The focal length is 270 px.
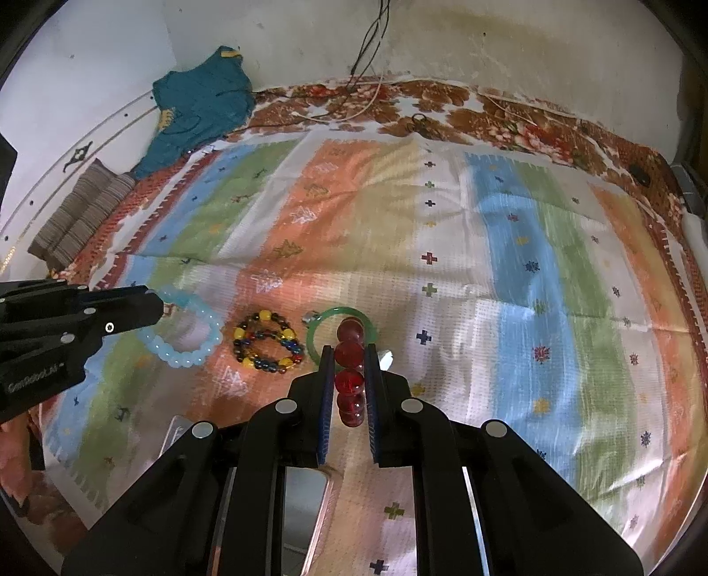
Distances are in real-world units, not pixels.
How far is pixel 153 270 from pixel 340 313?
0.327 m

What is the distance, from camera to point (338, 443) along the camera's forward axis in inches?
8.70

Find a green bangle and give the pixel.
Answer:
[370, 331]

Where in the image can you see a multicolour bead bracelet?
[268,341]

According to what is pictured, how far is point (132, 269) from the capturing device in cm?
37.4

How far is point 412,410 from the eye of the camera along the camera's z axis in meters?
0.077

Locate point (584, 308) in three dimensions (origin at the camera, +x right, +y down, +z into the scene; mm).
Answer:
(310, 24, 267)

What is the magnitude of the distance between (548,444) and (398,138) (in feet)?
2.008

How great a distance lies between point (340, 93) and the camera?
0.702 m

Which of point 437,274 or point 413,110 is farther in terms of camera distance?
point 413,110

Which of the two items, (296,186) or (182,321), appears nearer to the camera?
(182,321)

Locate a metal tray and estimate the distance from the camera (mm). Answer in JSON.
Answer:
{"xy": [305, 510], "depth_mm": 138}

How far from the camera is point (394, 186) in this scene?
427 mm

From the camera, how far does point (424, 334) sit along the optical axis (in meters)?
0.274

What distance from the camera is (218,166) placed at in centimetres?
55.0

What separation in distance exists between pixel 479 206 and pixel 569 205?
225 mm

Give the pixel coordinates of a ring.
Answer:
(182, 337)

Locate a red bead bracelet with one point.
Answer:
(350, 381)

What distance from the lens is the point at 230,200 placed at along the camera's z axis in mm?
449

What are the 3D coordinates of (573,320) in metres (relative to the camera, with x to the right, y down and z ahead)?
(0.278, 0.038, 0.259)

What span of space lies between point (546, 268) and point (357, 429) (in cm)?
31.1

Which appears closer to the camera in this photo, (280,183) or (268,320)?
(268,320)
